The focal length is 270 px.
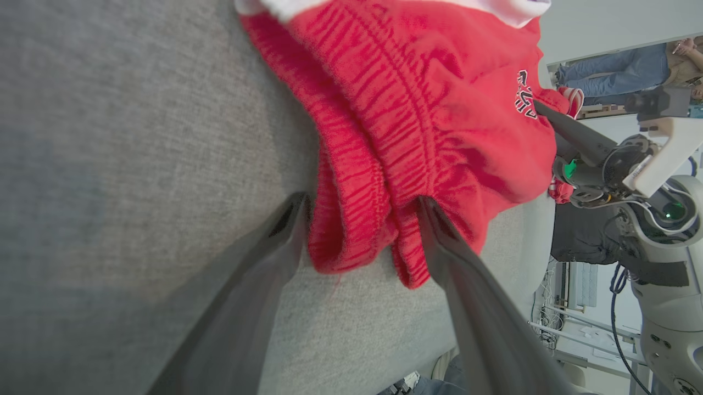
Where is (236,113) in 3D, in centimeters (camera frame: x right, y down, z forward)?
(-3.0, -2.0, 7.0)

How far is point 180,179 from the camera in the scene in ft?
0.209

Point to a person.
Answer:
[609, 74]

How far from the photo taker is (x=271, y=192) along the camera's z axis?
0.081m

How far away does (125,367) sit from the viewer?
0.205 feet

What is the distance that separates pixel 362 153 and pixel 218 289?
0.192ft

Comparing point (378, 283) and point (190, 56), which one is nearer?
point (190, 56)

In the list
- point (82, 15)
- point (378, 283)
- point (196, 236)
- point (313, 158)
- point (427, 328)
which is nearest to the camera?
point (82, 15)

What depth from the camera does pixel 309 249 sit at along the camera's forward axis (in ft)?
0.308

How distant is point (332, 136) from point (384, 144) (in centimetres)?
1.7

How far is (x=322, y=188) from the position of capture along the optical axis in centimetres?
8.7

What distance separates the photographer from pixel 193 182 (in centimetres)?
6.6

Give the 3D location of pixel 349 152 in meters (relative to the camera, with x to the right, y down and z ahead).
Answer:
(0.000, -0.011, 0.083)

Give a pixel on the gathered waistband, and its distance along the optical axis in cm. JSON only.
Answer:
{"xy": [373, 165], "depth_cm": 8.8}

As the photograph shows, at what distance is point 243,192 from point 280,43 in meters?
0.042

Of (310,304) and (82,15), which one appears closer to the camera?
(82,15)

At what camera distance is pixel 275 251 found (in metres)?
0.073

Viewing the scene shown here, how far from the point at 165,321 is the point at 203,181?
0.038 metres

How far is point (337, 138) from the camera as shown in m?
0.081
